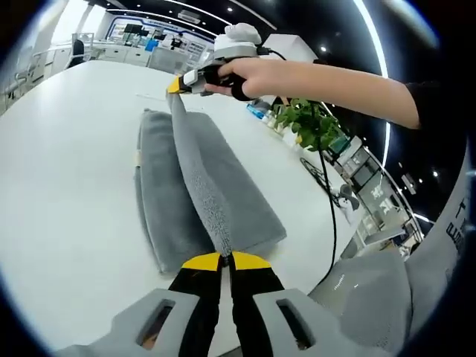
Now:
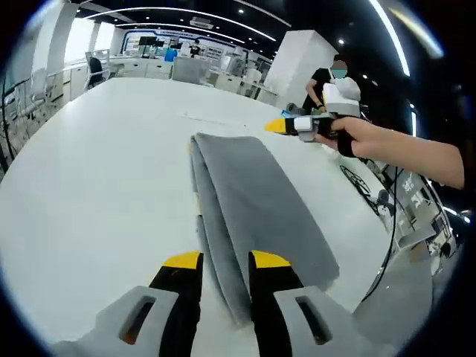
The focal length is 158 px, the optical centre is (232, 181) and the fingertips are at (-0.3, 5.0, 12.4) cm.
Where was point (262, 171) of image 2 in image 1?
[208, 145]
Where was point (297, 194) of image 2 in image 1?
[244, 170]
